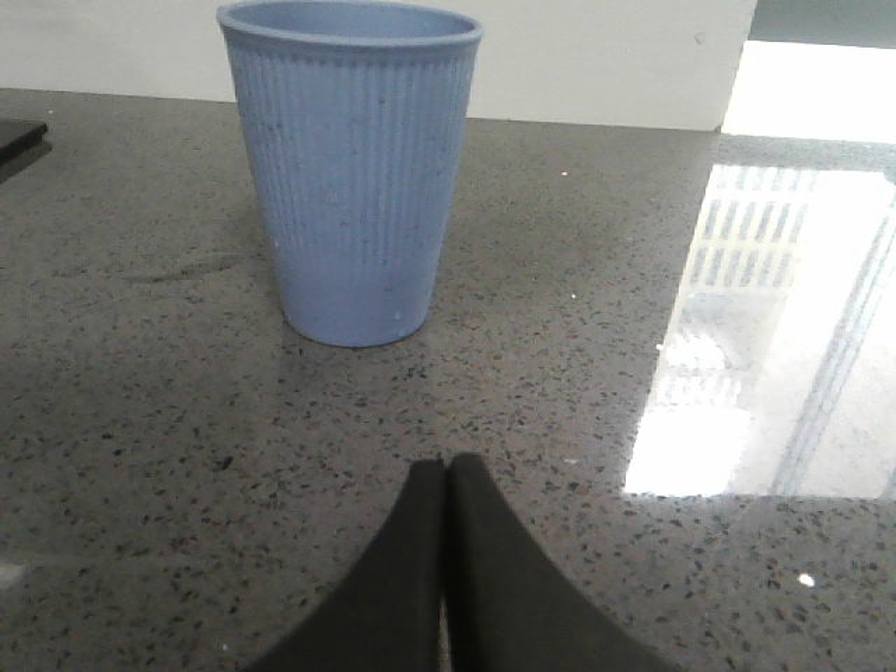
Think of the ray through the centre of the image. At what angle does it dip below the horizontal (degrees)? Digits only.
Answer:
32
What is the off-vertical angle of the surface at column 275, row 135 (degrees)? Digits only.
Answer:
6
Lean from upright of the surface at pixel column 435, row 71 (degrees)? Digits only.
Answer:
5
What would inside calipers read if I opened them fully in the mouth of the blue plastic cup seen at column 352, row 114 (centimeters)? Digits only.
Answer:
7.6
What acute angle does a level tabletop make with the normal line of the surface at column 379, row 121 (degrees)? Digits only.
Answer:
6
